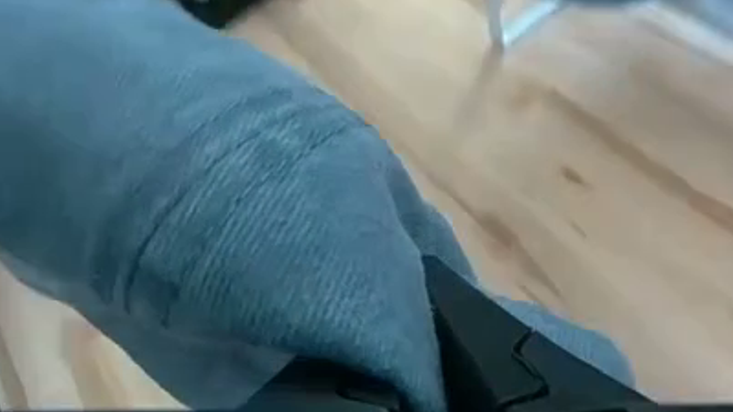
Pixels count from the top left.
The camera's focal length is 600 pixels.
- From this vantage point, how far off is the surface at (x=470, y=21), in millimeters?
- Roughly 528mm.
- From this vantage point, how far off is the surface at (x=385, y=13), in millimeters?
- Roughly 561mm.
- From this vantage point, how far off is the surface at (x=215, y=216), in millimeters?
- Roughly 82mm.
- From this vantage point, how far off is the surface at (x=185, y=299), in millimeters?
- Roughly 82mm.
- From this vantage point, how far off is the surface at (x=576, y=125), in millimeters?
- Roughly 448mm.
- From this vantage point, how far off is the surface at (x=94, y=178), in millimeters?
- Roughly 92mm.
